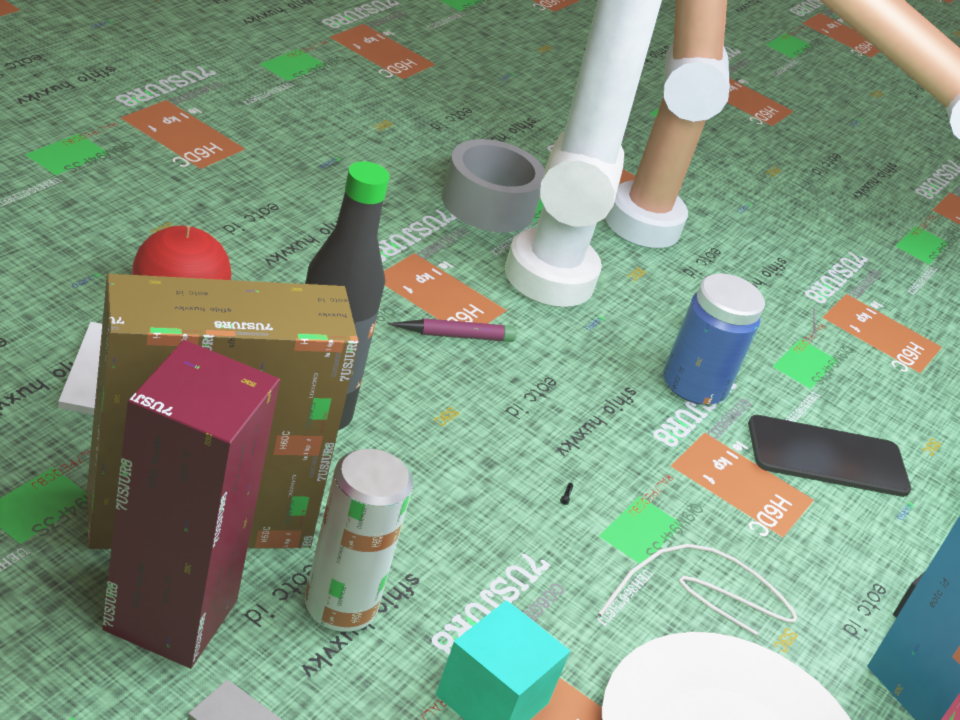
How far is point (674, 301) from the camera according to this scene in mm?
1448

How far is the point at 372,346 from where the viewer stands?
1.28 metres

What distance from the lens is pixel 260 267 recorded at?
1332mm

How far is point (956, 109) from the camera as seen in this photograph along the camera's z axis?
1.38 meters

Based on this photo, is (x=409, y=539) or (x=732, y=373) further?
(x=732, y=373)

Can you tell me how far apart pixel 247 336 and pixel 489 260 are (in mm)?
523

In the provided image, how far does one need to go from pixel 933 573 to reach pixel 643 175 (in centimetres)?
58.1

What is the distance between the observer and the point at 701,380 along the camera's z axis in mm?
1303

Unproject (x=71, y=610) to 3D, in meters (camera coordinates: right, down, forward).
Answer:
(-0.276, 0.169, 0.985)

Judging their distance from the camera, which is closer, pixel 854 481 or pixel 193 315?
pixel 193 315

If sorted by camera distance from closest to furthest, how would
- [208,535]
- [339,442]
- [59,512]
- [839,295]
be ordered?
[208,535]
[59,512]
[339,442]
[839,295]

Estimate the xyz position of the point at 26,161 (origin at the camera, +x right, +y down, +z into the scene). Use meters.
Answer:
(-0.428, -0.187, 1.376)

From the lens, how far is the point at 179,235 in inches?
47.72

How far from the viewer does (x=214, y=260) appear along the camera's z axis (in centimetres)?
121.2

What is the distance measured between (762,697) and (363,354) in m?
0.40

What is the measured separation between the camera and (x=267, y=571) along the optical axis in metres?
1.05

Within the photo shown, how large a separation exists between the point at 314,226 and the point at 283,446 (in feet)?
1.45

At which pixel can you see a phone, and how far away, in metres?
(828, 455), 1.299 metres
